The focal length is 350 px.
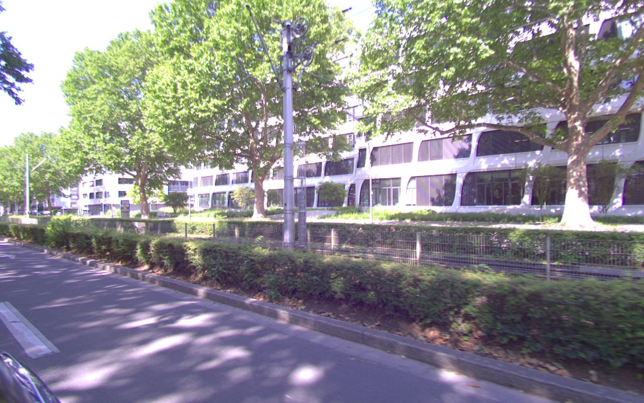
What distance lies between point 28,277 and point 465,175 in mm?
32930

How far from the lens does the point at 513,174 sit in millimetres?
25949

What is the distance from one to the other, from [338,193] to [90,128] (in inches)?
1298

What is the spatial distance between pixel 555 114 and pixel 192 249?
1243 inches

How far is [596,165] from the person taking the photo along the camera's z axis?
918 inches

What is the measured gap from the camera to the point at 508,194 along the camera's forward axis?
122ft

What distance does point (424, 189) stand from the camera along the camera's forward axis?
3639 cm

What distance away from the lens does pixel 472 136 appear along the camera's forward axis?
33.1m

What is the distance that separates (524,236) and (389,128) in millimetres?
12184

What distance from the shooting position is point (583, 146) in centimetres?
1889

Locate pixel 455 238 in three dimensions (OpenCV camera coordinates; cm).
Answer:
(406, 111, 1093)

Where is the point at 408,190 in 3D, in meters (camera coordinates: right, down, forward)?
(9.09, -1.09, 37.71)

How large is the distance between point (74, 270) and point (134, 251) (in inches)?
56.6

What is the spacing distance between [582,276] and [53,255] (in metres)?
15.5

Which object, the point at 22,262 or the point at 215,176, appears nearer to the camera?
the point at 22,262

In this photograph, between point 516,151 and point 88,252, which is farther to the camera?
point 516,151

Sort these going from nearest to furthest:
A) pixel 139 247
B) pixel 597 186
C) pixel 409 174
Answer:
pixel 139 247
pixel 597 186
pixel 409 174

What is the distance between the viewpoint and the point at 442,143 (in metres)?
35.1

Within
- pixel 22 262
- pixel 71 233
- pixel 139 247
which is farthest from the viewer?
pixel 71 233

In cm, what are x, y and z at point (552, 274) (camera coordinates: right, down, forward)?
(471, 146, 737)

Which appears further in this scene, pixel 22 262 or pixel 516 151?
pixel 516 151

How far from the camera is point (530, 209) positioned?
80.2ft

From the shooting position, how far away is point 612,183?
23.4 meters
